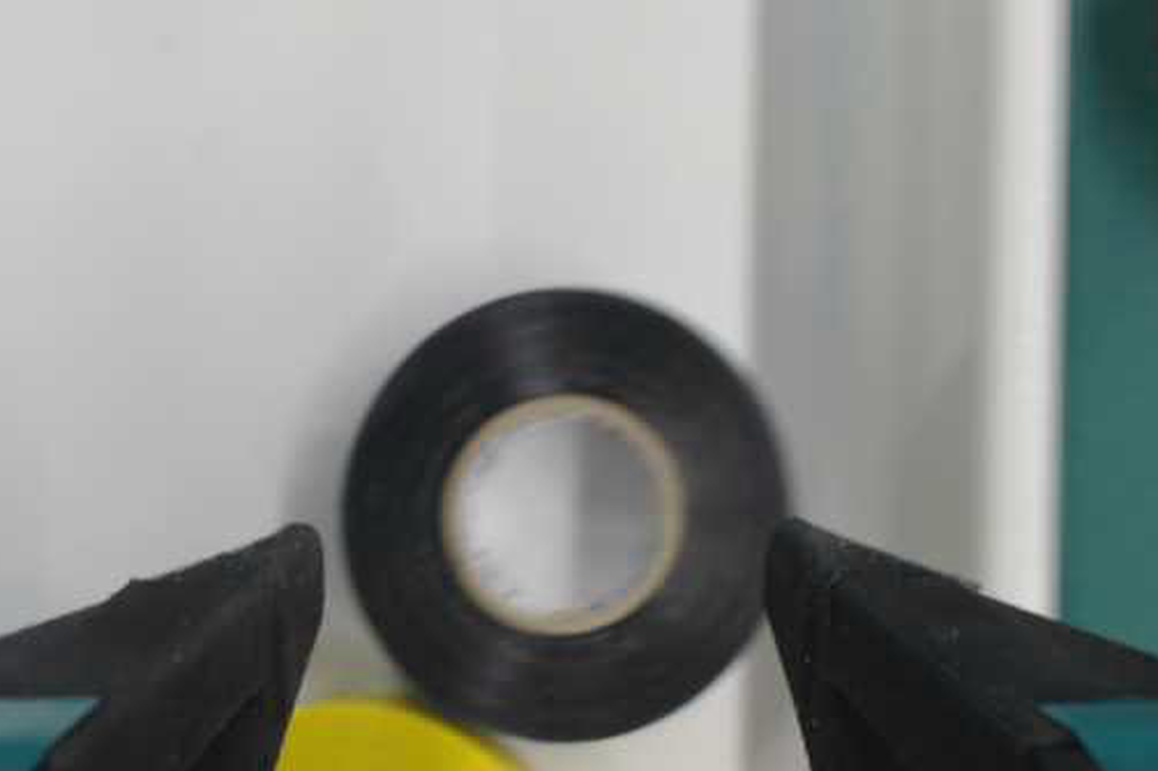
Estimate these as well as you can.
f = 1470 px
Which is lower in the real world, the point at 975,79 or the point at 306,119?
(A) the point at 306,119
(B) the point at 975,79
(A) the point at 306,119
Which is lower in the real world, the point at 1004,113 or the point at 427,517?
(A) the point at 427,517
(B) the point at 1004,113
(A) the point at 427,517
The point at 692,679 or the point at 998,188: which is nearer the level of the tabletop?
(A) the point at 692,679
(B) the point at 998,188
(A) the point at 692,679
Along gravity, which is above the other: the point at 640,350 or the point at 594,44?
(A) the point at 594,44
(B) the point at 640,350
(B) the point at 640,350
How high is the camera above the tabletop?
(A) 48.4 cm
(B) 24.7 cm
(B) 24.7 cm
